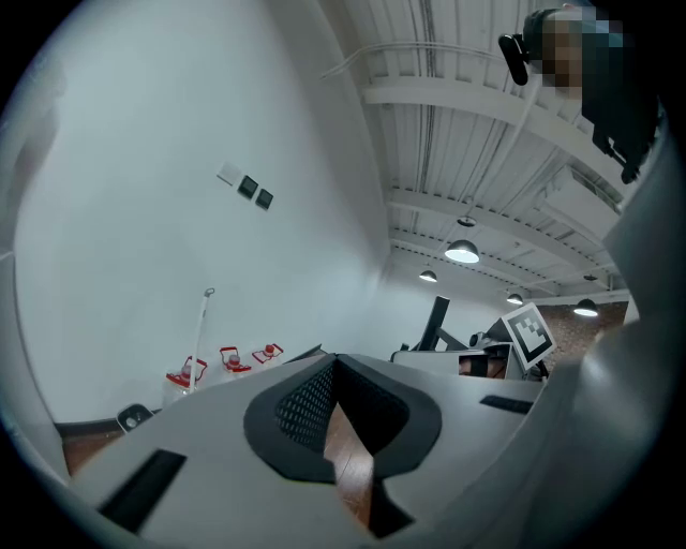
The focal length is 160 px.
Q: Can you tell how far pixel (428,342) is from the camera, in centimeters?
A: 169.0
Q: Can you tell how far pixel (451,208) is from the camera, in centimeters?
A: 225.0
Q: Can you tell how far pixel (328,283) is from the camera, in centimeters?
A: 183.6
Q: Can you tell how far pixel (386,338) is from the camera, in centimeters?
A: 464.5
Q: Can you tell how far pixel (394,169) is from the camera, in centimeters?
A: 222.6
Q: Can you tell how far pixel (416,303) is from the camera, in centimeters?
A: 456.2
